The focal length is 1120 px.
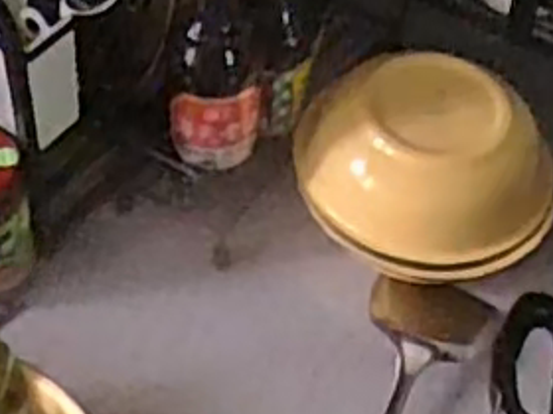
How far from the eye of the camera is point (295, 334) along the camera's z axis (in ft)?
2.65

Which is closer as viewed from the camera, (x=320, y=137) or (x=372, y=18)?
(x=320, y=137)

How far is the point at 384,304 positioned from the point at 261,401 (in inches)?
4.47

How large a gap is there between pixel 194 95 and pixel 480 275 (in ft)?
0.82

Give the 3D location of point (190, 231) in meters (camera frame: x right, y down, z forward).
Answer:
(-0.065, 0.019, 0.847)

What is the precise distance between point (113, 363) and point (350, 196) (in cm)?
20.5

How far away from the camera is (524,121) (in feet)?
2.64

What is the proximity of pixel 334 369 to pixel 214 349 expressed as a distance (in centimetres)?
8.7

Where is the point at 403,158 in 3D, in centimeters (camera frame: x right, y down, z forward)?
(9.0, -3.4, 79.4)

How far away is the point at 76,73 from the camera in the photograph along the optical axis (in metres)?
0.74

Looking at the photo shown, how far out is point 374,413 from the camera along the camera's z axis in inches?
29.83

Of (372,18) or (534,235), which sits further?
(372,18)

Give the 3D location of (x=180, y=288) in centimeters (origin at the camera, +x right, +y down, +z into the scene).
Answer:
(-7.0, 6.0, 82.6)

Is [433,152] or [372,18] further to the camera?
[372,18]

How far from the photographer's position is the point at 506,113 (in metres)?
0.80

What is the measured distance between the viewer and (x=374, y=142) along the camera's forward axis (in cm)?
79.6

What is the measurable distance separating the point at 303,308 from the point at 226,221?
0.09m

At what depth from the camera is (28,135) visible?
2.393 feet

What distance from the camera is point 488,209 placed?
31.56 inches

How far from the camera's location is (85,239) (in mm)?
832

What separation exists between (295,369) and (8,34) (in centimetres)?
30.5
